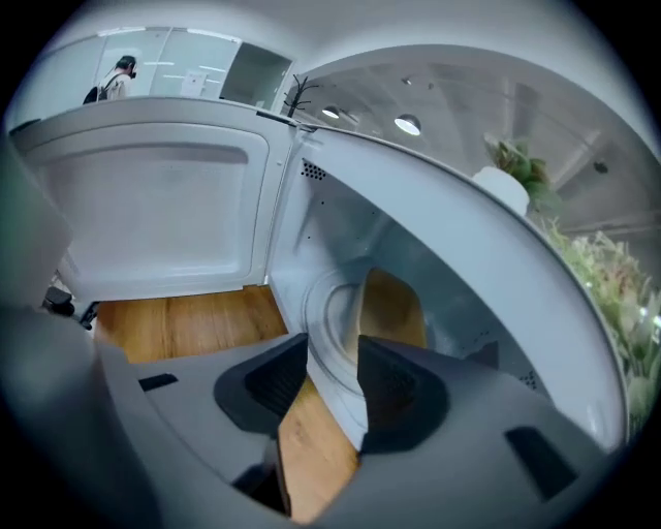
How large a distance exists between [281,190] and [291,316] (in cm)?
16.5

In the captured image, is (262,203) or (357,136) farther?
(262,203)

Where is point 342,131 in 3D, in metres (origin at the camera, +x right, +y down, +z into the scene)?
(0.009, -0.097, 0.098)

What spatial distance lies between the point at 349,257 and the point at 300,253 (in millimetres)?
122

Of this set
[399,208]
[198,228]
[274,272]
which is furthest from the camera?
[274,272]

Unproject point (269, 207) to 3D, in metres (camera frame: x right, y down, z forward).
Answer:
(-0.073, -0.062, 0.172)

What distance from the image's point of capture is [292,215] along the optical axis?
19.2 cm

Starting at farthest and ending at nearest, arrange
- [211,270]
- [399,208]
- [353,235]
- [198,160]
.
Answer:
[353,235] > [211,270] > [198,160] > [399,208]

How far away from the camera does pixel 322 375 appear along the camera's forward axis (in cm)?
16.7

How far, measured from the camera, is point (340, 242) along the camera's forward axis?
11.63 inches

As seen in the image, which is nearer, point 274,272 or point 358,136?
point 358,136

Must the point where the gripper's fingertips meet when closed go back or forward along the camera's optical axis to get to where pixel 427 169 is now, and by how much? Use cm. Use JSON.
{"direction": "back", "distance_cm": 4.5}

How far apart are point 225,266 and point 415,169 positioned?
24.4cm

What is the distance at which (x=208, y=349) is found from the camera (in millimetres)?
158

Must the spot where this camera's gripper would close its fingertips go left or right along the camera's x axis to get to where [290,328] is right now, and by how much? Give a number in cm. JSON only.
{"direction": "left", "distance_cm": 4.8}

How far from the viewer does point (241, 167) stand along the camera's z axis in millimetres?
130

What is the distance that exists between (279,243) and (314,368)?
17.3 cm

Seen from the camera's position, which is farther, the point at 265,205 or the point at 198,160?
the point at 265,205

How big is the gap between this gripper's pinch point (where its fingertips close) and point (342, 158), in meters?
0.129

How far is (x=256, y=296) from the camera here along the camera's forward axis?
247 millimetres

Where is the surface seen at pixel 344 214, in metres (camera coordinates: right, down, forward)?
(0.023, -0.076, 0.255)

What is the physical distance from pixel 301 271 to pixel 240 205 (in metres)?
0.147

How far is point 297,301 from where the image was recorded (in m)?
0.226

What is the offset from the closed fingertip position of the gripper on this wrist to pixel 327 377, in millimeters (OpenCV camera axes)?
(4, 94, 58)

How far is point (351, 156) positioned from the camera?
0.319ft

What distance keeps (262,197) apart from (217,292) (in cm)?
17.5

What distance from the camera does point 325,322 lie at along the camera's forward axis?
21.6cm
